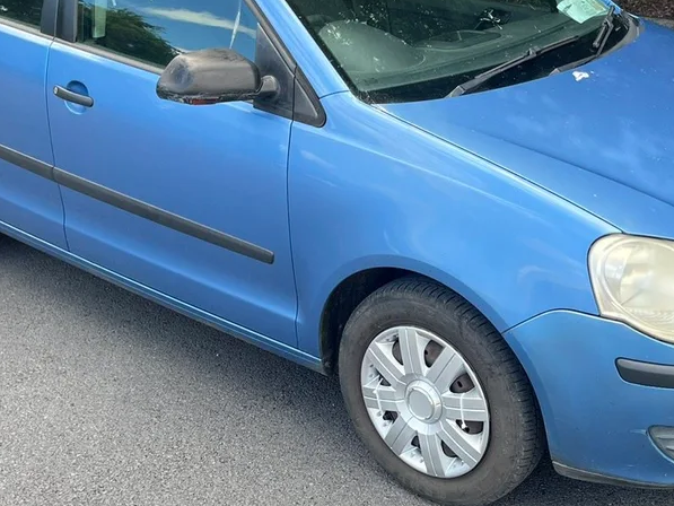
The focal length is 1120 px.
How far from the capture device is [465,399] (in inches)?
120

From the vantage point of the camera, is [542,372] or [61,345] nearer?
[542,372]

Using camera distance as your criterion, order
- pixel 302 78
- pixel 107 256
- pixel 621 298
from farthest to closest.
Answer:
1. pixel 107 256
2. pixel 302 78
3. pixel 621 298

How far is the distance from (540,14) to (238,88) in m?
1.22

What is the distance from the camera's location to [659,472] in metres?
2.84

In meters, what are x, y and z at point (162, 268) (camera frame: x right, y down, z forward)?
(-0.57, 0.05, 3.81)

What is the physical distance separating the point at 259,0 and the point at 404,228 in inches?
35.3

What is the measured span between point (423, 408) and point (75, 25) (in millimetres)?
1831

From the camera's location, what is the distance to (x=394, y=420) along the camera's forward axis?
326 centimetres

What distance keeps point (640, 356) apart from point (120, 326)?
2.30m

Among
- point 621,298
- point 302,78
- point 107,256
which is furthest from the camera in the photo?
point 107,256

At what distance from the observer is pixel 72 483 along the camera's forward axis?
3471mm

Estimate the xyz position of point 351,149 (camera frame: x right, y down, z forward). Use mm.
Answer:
(41, -286, 3111)

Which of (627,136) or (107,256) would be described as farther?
(107,256)

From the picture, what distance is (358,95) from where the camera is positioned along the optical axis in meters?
3.18

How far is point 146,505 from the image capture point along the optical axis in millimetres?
3352

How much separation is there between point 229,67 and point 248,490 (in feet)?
4.04

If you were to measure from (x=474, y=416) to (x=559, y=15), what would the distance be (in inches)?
61.1

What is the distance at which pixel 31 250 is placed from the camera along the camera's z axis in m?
5.12

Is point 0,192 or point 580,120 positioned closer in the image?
point 580,120

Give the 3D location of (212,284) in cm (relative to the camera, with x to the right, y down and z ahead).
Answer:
(-39, 10, 366)

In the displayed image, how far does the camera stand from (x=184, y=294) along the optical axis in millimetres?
3785

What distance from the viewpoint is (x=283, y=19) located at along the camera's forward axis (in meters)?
3.33
